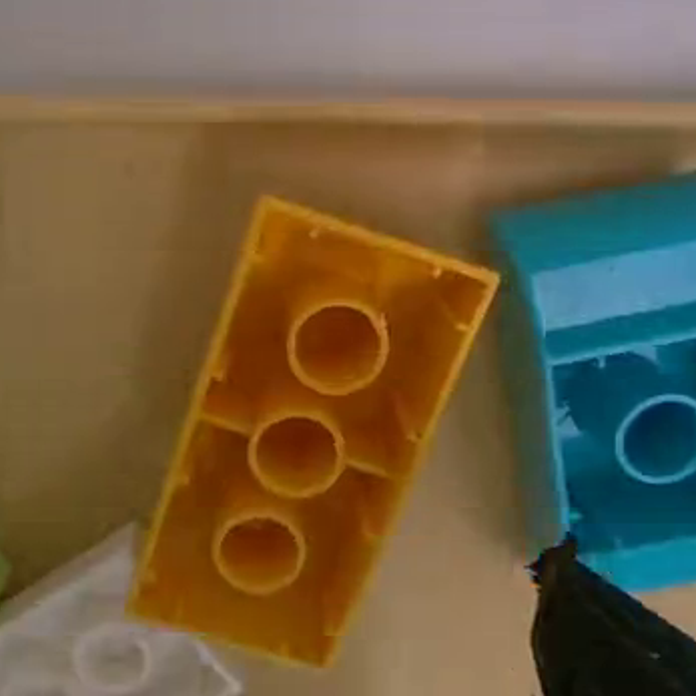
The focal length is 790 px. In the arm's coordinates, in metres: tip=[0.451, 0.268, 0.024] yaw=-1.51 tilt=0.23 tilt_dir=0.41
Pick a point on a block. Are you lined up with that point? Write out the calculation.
Block: at (348, 329)
Where the gripper would land: (256, 523)
Error right in the image: about 0.013 m
Error up in the image: about 0.028 m
Image right, in the arm's axes = (cos(yaw), sin(yaw)) = (cos(-1.51), sin(-1.51)) = (0.061, -0.998)
Image up, in the arm's axes = (-sin(yaw), cos(yaw)) = (0.998, 0.061)
Move = error right * image right + error up * image up = 0.013 * (0.061, -0.998) + 0.028 * (0.998, 0.061) = (0.029, -0.011) m
New position = tip + move = (0.451, 0.268) + (0.029, -0.011) = (0.480, 0.257) m
Length of the move = sqrt(0.029^2 + (-0.011)^2) = 0.031 m
Lined up (within 0.02 m)? 0.031 >= 0.02, so no
